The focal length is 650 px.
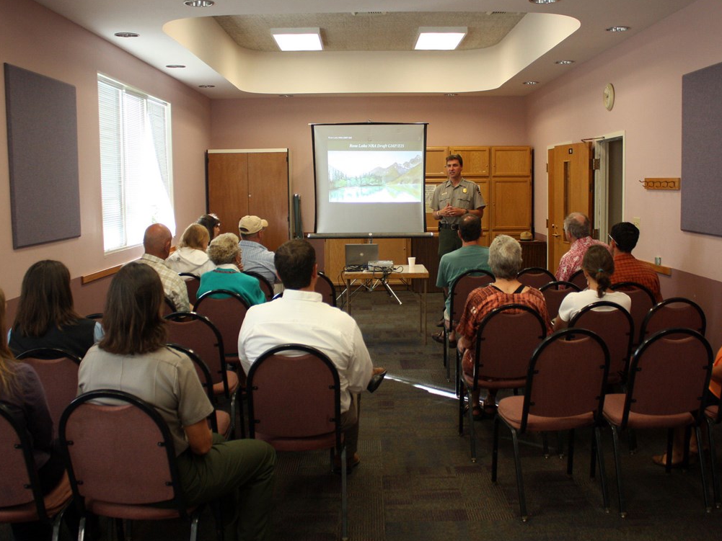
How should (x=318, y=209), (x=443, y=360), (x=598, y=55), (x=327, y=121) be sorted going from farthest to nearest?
1. (x=327, y=121)
2. (x=318, y=209)
3. (x=598, y=55)
4. (x=443, y=360)

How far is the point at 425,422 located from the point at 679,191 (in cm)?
295

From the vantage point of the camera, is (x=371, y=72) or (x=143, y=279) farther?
(x=371, y=72)

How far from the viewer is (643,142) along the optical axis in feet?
19.4

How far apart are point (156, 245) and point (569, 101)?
5.74m

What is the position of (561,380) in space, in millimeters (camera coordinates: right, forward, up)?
(886, 2852, -487)

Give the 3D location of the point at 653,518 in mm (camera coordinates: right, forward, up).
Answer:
(1300, 2873, -1103)

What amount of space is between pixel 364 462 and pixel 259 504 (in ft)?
4.05

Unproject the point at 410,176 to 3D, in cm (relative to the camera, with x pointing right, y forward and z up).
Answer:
(62, 817, 119)

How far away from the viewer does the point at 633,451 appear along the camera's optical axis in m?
3.60

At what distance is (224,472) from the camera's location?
2.30m

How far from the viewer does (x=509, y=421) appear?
9.86ft

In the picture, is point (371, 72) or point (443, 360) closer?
point (443, 360)

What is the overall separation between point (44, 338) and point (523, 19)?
21.1 feet

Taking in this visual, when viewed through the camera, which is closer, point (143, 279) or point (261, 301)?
point (143, 279)

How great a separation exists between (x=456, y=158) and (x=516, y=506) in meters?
4.81

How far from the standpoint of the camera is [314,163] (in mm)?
8269

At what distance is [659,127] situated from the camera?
5569 millimetres

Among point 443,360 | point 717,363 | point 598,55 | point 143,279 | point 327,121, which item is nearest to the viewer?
point 143,279

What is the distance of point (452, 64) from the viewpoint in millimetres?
9259

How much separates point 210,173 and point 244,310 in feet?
20.0

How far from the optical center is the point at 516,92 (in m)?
9.63

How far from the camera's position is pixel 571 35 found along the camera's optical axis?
5.91 meters
